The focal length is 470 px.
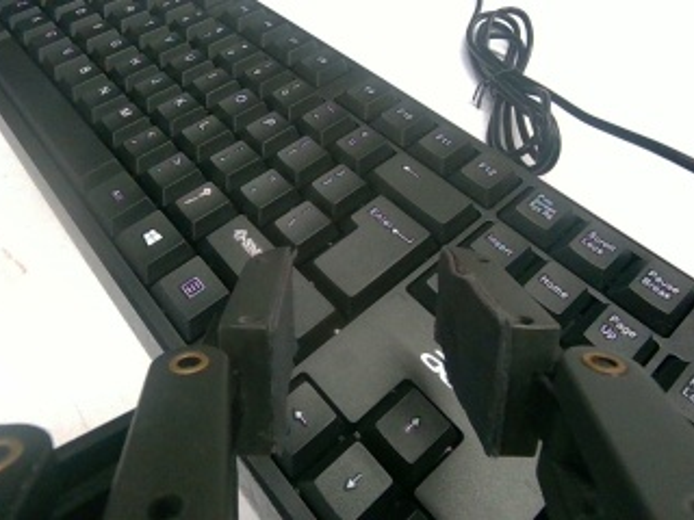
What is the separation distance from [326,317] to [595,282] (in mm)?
78

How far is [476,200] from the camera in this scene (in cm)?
15.7

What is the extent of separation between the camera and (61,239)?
16.6 centimetres

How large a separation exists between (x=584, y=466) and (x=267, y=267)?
0.059 meters

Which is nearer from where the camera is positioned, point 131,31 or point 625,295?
point 625,295

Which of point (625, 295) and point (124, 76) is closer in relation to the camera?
point (625, 295)

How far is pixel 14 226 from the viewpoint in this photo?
0.168 meters

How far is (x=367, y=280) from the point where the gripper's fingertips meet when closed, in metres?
0.022

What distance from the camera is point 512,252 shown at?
140 millimetres

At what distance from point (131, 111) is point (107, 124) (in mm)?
10

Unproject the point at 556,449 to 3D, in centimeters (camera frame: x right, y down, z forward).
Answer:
(3.1, 2.8, 7.1)

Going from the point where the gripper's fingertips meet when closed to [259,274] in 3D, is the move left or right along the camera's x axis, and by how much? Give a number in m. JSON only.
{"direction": "left", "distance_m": 0.019}

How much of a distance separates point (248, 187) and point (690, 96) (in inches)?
8.52

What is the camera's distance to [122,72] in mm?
190

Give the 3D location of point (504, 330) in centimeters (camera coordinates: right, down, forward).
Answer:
(2.4, 1.1, 7.3)

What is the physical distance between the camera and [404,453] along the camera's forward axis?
0.109 metres

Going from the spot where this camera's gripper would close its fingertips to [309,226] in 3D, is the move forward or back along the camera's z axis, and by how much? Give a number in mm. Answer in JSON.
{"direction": "forward", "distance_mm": 32}

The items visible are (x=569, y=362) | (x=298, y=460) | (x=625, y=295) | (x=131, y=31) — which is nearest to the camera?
(x=569, y=362)

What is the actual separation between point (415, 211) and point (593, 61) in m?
0.163

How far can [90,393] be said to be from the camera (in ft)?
0.441

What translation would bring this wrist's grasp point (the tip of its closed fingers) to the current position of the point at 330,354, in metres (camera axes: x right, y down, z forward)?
(-0.008, 0.019, 0.013)

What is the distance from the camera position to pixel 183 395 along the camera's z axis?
61mm

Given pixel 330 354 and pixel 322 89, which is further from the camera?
pixel 322 89

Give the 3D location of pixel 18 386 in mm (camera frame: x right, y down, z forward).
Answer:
(-97, 38, 134)

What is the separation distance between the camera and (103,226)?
0.150 m

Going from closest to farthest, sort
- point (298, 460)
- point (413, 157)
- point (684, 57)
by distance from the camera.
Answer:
point (298, 460), point (413, 157), point (684, 57)

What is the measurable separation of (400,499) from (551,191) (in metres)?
0.106
